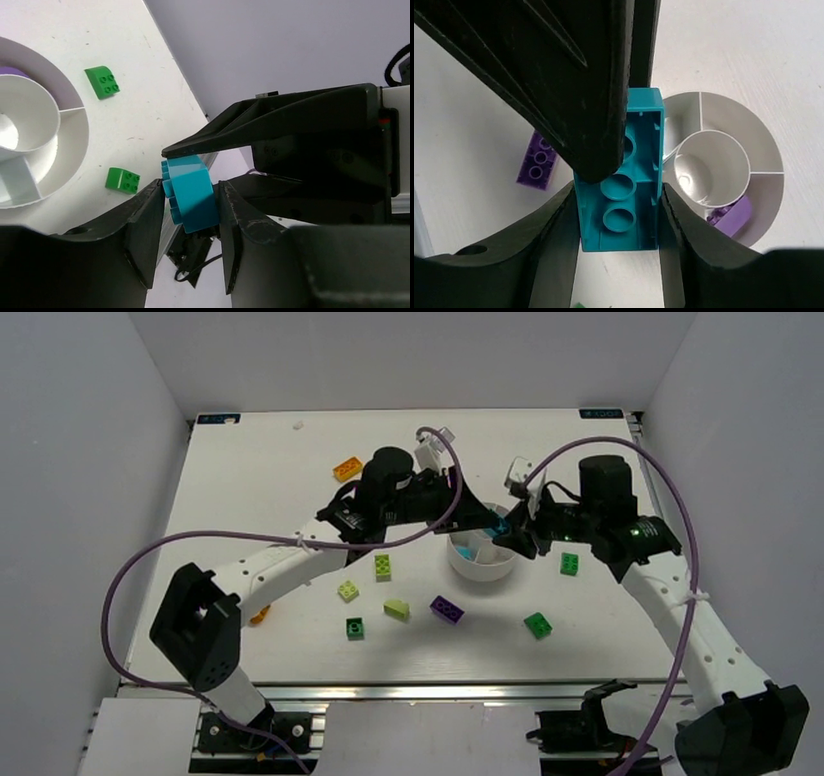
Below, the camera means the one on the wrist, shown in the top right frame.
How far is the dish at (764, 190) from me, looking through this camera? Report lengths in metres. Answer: Roughly 0.308m.
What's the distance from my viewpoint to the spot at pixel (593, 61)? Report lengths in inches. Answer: Roughly 3.5in.
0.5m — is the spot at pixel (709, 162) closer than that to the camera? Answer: Yes.
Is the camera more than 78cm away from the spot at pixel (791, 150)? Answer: No.
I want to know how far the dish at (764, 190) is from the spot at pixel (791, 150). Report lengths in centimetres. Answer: roughly 11.6cm
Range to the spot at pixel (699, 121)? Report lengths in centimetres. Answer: It's roughly 29.4cm from the lens.
